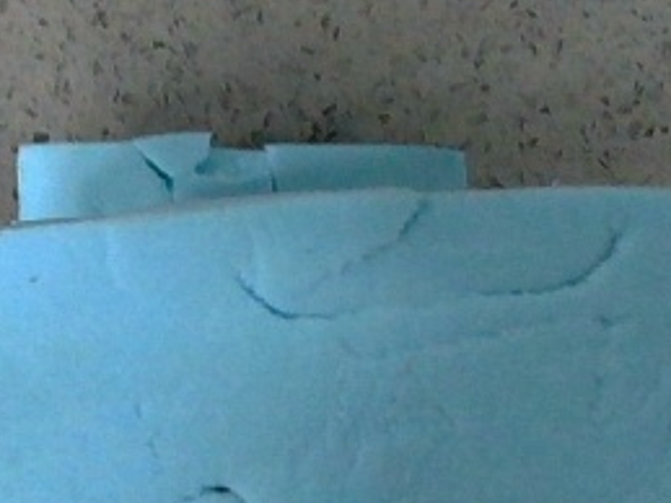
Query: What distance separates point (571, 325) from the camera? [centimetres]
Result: 6.5 centimetres
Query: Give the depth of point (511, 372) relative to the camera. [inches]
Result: 2.5 inches
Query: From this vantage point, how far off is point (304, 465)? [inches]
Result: 2.5 inches
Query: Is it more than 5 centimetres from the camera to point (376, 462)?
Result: Yes
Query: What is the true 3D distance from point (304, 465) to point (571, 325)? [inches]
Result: 0.7 inches
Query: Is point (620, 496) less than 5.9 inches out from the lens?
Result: Yes
